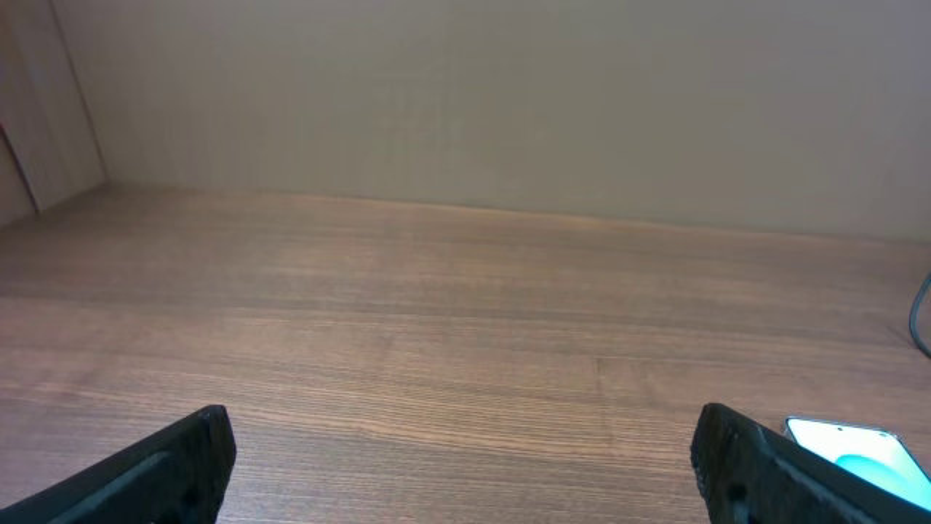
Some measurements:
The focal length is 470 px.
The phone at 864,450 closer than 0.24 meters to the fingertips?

no

